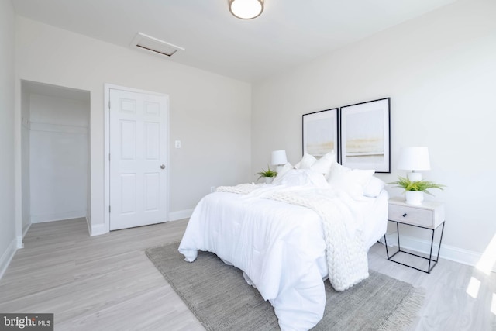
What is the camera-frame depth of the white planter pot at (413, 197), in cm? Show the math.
Edge pixels: (405, 197), (424, 197)
Actual span parallel to the image plane ~ 18.8 cm
Span in the image = 424 - 405 = 19 px
Focal length ~ 220 px
Distance = focal length * actual span / span in the image = 220 * 18.8 / 19 = 217.7 cm
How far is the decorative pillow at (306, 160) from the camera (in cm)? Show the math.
Edge pixels: (310, 154), (297, 169)
Actual span parallel to the image plane ~ 27.8 cm
Span in the image = sqrt((310 - 297)**2 + (169 - 154)**2) = 20 px
Distance = focal length * actual span / span in the image = 220 * 27.8 / 20 = 305.8 cm
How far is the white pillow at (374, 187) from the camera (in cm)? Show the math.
Edge pixels: (379, 178), (366, 196)
Actual span parallel to the image plane ~ 24.2 cm
Span in the image = sqrt((379 - 366)**2 + (196 - 178)**2) = 22 px
Distance = focal length * actual span / span in the image = 220 * 24.2 / 22 = 242.0 cm
